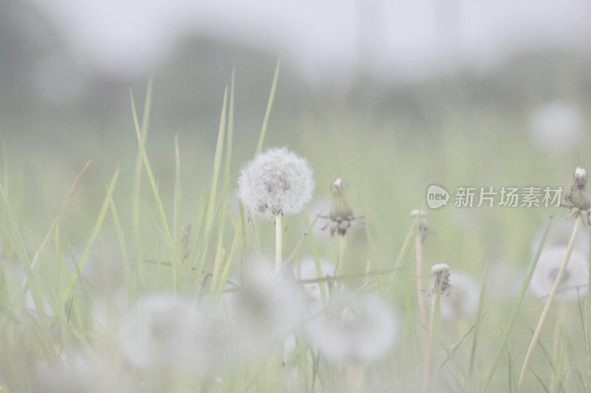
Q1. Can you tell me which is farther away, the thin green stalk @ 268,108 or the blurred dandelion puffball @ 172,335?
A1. My answer is the thin green stalk.

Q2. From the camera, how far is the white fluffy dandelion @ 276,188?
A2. 51.4 cm or so.

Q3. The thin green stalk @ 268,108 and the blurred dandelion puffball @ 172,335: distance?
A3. Estimated: 16.9 cm.

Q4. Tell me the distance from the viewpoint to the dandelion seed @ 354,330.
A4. 50.2 cm or so.

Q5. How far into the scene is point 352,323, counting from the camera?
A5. The depth is 50.7 cm.

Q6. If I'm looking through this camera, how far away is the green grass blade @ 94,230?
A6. 53.9 cm from the camera.

